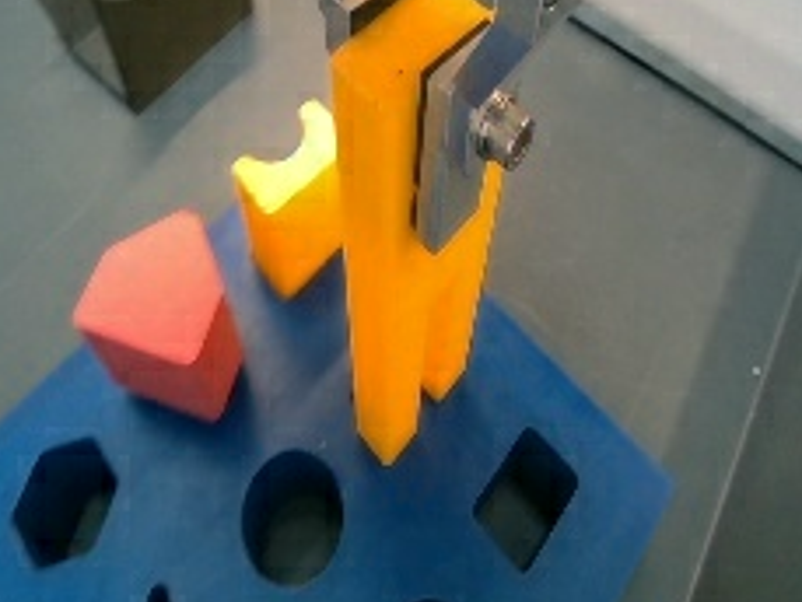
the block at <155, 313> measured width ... 5.4 centimetres
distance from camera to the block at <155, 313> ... 20.9 centimetres
